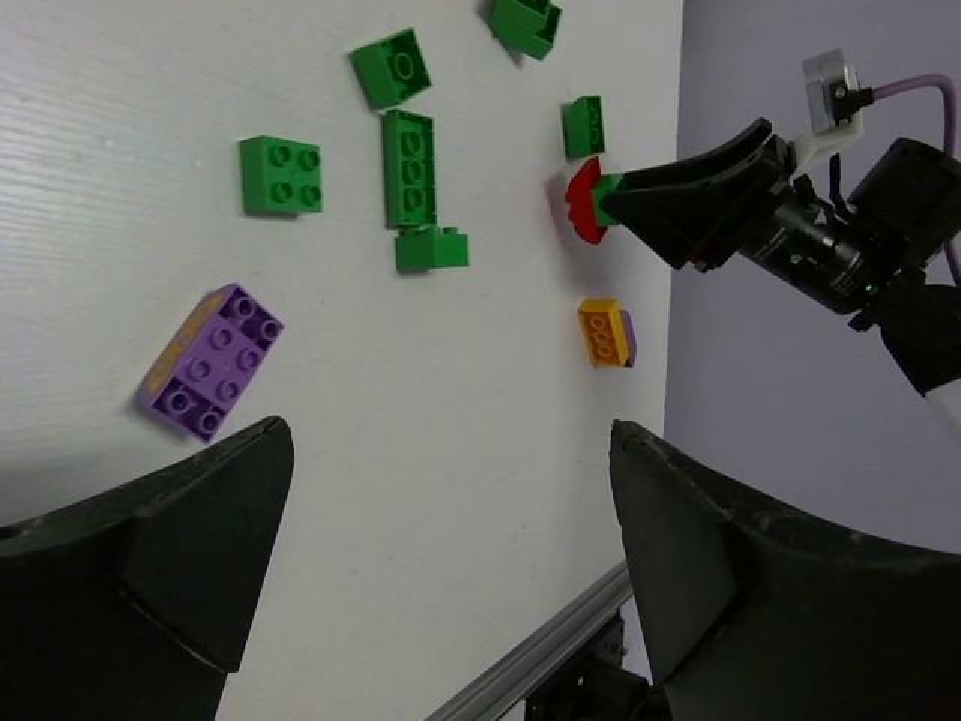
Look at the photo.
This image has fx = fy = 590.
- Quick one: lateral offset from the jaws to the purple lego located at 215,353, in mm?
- About 102 millimetres left.
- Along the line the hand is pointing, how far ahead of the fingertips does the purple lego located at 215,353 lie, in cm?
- 7.9 centimetres forward.
